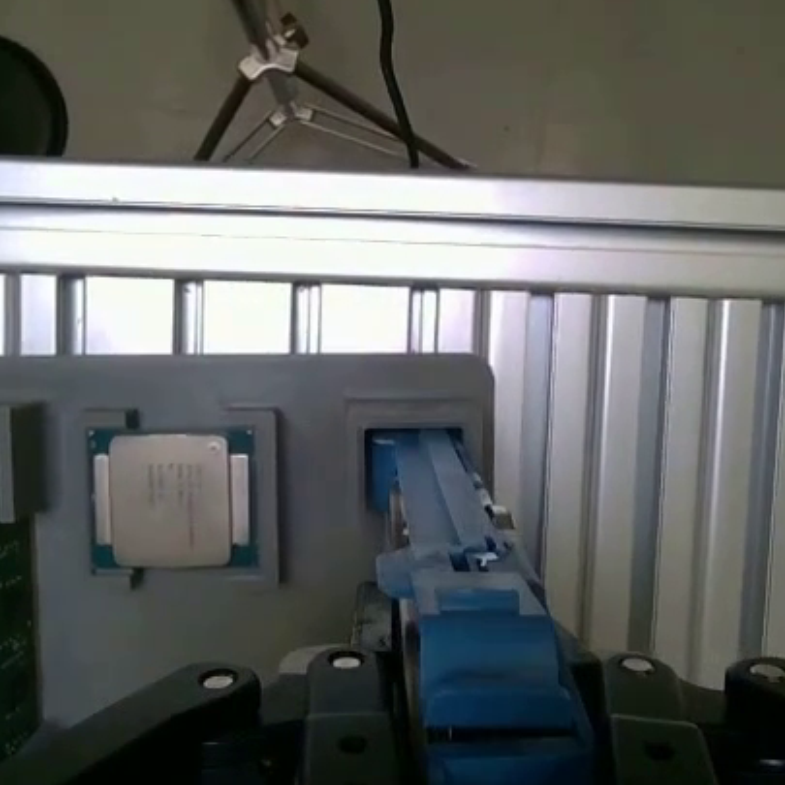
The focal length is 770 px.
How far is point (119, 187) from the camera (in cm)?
25.9
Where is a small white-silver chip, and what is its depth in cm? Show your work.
Location: (165, 477)
Opposite edges: (170, 435), (170, 566)
Span in the image = 566 - 435 = 131 px
Actual span ≈ 4.2 cm
Distance = focal length × actual span / span in the image = 770 × 4.2 / 131 = 24.7 cm
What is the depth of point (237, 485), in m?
0.243
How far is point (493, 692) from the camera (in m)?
0.105
